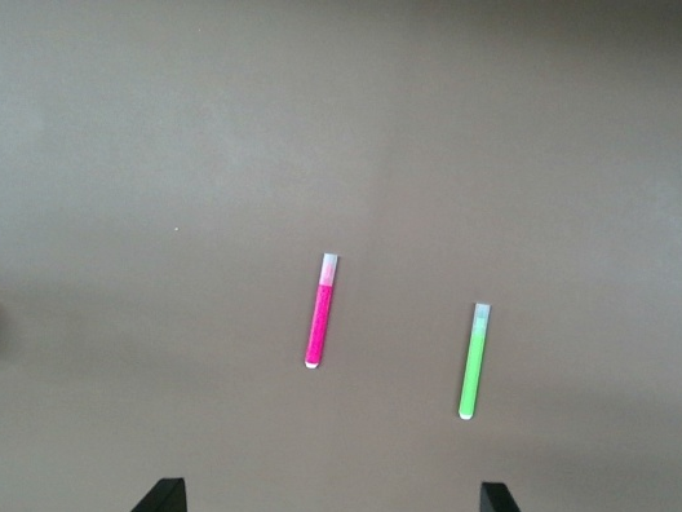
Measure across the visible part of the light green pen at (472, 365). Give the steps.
Physical span ≈ 13.2 cm
Opposite edges: (464, 419), (483, 304)
Span in pixels = √((483 − 464)² + (419 − 304)²) = 117 px
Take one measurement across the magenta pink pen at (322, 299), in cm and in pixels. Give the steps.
Physical span ≈ 13.5 cm
Opposite edges: (311, 368), (331, 253)
Span in pixels = √((331 − 311)² + (368 − 253)²) = 117 px
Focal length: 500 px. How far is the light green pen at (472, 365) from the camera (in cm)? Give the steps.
Depth = focal length × physical span ÷ span in pixels = 500 × 13.2 ÷ 117 = 56.4 cm
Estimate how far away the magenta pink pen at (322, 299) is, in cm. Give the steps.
Depth = focal length × physical span ÷ span in pixels = 500 × 13.5 ÷ 117 = 57.7 cm
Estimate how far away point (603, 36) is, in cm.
51.4
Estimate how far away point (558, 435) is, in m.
0.57
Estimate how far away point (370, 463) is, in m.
0.59
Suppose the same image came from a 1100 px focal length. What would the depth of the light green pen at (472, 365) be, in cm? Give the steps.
Depth = focal length × physical span ÷ span in pixels = 1100 × 13.2 ÷ 117 = 124.1 cm
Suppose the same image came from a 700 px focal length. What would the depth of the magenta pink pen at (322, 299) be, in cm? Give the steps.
Depth = focal length × physical span ÷ span in pixels = 700 × 13.5 ÷ 117 = 80.8 cm
